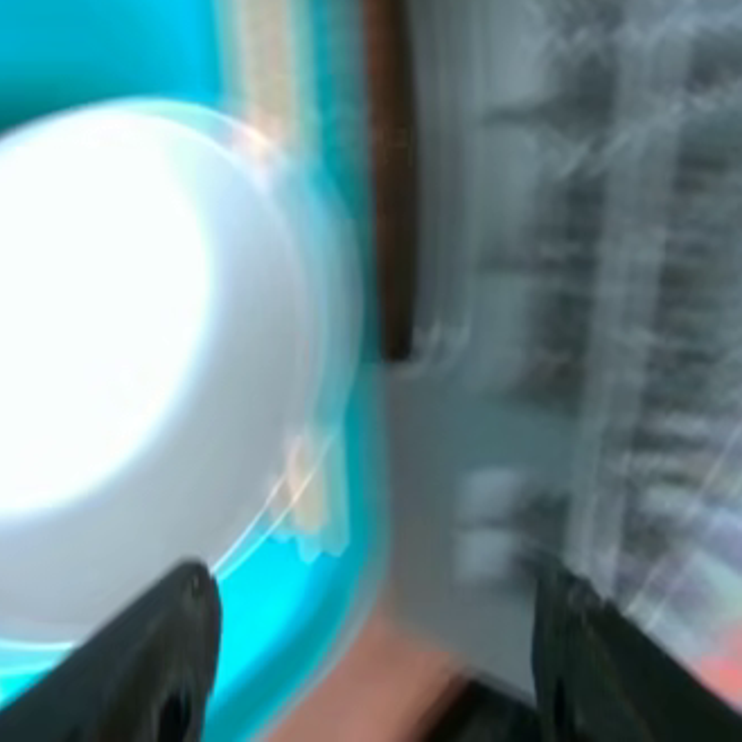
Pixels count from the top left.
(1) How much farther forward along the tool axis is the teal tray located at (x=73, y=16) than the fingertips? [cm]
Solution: about 11.3 cm
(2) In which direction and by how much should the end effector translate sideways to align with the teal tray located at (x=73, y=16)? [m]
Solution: 0.070 m left
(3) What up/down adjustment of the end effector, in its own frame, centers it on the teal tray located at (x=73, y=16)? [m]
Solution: 0.065 m up
